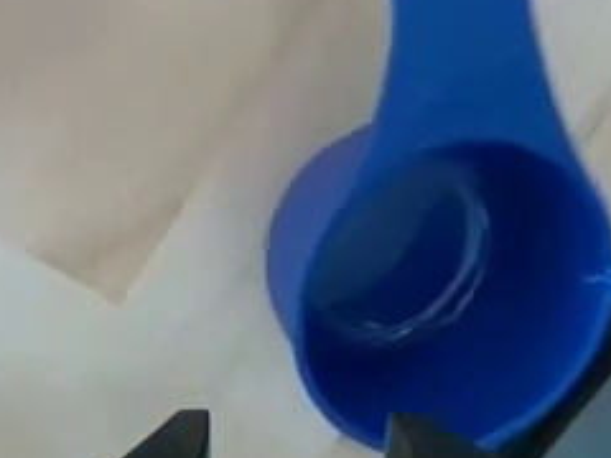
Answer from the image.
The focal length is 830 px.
> Determine whether the spot at pixel (x=26, y=136) is located at a distance greater than 50 centimetres from the camera. Return a boolean.
False
> depth of the spot at pixel (x=174, y=187)
23.3 centimetres
> I need to know if the spot at pixel (x=444, y=8) is closer than 10 centimetres to the camera. Return a boolean.
False
> The spot at pixel (x=243, y=418) — depth?
26.1 centimetres
